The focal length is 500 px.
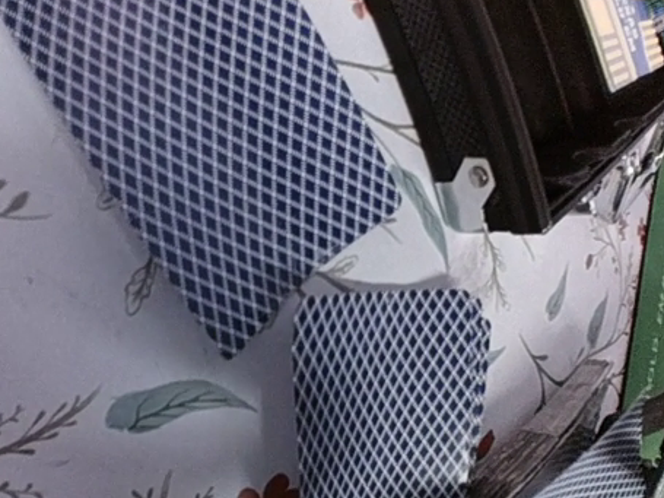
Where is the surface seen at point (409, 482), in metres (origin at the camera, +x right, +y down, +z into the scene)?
(0.021, 0.062, 0.122)

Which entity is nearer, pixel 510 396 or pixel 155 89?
pixel 155 89

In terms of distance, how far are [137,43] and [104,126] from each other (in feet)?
0.06

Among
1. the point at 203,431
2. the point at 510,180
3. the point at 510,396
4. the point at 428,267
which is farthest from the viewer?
the point at 510,396

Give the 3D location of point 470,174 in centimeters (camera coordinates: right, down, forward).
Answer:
(3.6, -2.0, 12.6)

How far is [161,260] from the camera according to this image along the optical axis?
0.09 metres

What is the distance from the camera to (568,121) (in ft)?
0.49

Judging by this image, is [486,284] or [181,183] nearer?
[181,183]

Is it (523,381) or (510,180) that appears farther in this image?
(523,381)

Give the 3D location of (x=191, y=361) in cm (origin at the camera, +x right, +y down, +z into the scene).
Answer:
(-2.8, 2.2, 9.5)

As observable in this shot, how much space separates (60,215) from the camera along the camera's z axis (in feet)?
0.26

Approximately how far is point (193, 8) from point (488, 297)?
0.12 m

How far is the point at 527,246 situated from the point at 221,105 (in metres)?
0.12

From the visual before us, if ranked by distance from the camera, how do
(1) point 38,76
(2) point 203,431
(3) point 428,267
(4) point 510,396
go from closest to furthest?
1. (1) point 38,76
2. (2) point 203,431
3. (3) point 428,267
4. (4) point 510,396

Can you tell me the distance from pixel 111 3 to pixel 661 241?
321 mm

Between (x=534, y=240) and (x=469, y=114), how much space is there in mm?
74

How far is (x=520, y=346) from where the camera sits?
166 mm

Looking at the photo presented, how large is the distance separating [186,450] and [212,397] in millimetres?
12

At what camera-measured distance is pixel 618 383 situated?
9.08 inches

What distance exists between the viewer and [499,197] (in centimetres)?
12.3

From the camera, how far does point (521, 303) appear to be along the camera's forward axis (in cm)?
16.7

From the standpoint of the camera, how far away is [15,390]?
0.242 feet

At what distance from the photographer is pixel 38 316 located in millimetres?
77
